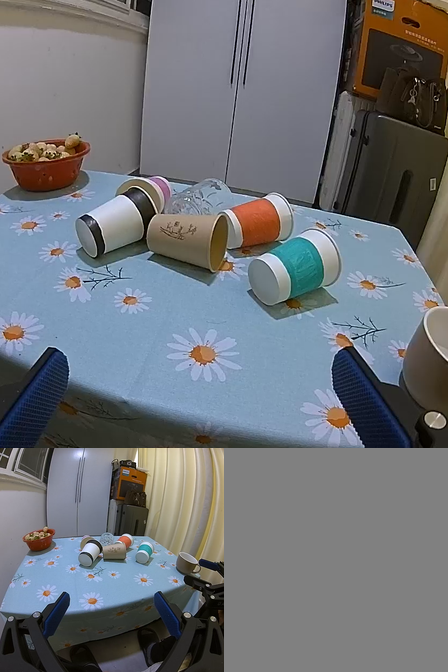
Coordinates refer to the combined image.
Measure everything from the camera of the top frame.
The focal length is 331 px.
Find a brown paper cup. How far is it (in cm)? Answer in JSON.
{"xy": [186, 240], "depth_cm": 38.0}
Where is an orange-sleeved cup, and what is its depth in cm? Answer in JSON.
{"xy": [257, 228], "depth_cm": 43.8}
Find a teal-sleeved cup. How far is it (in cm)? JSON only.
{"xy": [295, 267], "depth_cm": 33.6}
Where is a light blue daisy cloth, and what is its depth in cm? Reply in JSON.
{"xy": [148, 334], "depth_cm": 30.7}
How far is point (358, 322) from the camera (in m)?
0.344
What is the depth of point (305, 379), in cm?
27.2
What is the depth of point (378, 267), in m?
0.457
